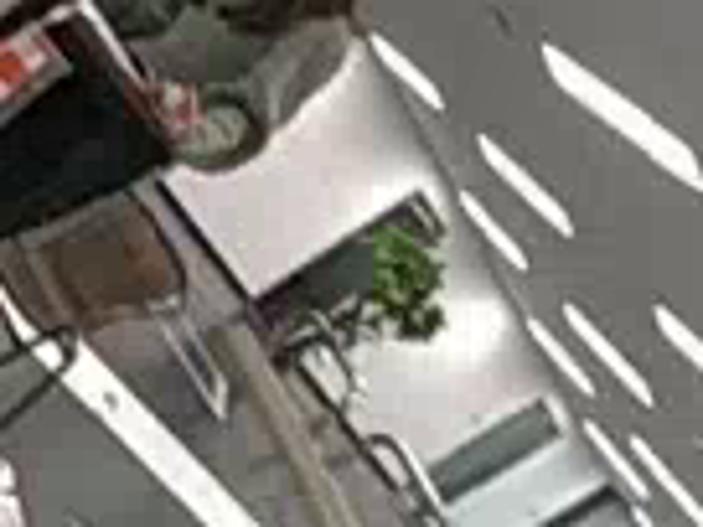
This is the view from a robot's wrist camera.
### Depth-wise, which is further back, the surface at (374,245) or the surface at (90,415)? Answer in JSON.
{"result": "surface at (374,245)"}

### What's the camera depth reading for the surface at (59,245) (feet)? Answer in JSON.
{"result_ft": 8.7}

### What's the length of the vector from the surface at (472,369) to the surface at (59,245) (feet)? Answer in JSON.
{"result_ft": 18.1}

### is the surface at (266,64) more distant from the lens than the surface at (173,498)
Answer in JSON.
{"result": false}

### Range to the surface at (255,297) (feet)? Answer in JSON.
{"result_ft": 24.9}

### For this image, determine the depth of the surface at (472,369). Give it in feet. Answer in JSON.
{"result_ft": 26.0}

